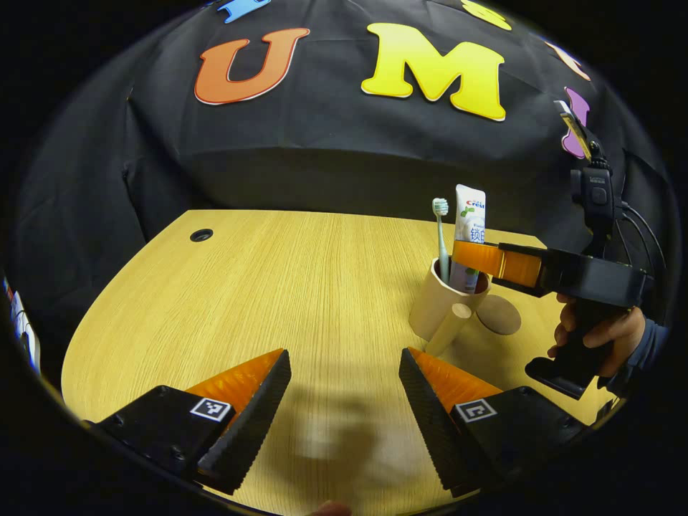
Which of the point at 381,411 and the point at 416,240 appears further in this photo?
the point at 416,240

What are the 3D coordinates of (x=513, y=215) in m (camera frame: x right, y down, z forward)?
(0.503, -0.149, 0.538)

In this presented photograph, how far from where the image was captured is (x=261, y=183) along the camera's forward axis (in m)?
0.504

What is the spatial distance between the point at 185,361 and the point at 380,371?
0.745 ft

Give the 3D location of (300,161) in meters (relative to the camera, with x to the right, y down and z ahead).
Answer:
(-0.099, -0.247, 0.470)

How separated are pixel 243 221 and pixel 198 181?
0.200 metres

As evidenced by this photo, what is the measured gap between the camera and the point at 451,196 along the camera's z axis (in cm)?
51.9

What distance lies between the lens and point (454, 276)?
0.757 ft

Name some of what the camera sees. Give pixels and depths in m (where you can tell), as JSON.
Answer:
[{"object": "toothbrush", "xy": [441, 236]}, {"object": "coaster", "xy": [498, 314], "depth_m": 0.293}, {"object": "handle", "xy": [447, 330], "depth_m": 0.199}, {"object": "toothpaste", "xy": [469, 236], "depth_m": 0.216}]

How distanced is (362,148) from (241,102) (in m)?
0.310

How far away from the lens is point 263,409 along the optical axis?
86 millimetres

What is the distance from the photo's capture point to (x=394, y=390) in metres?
0.199

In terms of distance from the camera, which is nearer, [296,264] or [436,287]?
[436,287]

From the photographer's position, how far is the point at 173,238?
407 mm

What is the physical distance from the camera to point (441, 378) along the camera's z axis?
0.333ft

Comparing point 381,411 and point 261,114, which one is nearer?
point 381,411

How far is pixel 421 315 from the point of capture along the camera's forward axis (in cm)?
25.4

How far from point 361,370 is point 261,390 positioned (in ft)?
0.504
